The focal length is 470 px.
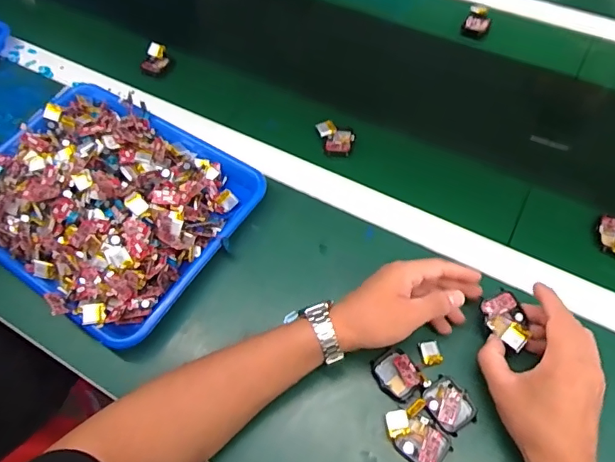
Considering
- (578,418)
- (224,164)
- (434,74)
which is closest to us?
(578,418)

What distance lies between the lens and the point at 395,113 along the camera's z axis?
132.6cm

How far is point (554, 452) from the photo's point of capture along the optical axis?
358 mm

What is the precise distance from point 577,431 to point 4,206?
1.968 ft

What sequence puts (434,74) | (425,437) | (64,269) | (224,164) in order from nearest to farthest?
(425,437) → (64,269) → (224,164) → (434,74)

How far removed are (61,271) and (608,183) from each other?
111.7cm

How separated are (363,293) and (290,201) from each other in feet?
0.530

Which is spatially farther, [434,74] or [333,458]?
[434,74]

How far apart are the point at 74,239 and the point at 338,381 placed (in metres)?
0.303

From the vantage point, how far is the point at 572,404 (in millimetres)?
363

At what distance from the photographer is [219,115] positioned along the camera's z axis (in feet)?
2.084

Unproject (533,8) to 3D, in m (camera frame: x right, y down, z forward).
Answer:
(0.340, -0.334, 0.710)

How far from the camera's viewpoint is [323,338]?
0.409 metres

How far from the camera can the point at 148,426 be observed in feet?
1.267

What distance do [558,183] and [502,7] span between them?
0.580 m

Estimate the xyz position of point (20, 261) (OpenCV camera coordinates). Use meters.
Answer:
(-0.306, 0.033, 0.505)

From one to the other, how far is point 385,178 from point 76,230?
36.2cm

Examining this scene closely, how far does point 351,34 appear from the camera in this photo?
1.228 metres

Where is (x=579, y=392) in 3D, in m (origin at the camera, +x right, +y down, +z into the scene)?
(0.211, 0.125, 0.365)

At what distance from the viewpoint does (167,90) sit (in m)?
0.684

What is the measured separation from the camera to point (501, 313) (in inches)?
17.42

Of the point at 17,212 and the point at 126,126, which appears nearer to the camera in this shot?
the point at 17,212

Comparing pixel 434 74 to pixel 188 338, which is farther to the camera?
pixel 434 74
